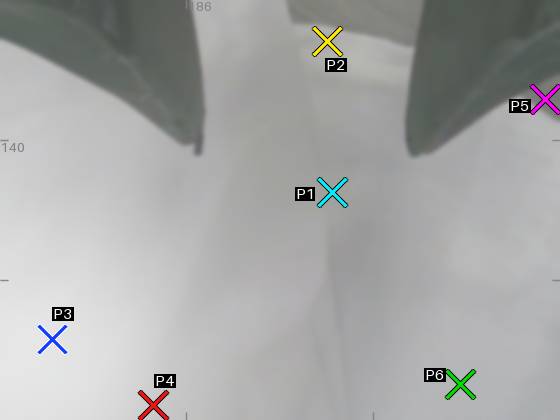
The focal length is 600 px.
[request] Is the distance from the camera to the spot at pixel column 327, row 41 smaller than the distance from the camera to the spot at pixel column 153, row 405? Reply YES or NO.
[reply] NO.
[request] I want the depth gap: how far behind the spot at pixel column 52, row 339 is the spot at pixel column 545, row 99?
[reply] 3.9cm.
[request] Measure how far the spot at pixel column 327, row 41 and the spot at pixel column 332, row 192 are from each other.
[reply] 4.8cm.
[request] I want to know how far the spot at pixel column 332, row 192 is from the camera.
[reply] 17.3cm.
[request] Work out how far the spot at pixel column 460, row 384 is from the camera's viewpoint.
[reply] 16.6cm.
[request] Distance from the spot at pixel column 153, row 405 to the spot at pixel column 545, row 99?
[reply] 15.2cm.
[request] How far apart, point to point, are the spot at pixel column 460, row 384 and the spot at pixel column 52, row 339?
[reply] 11.1cm.
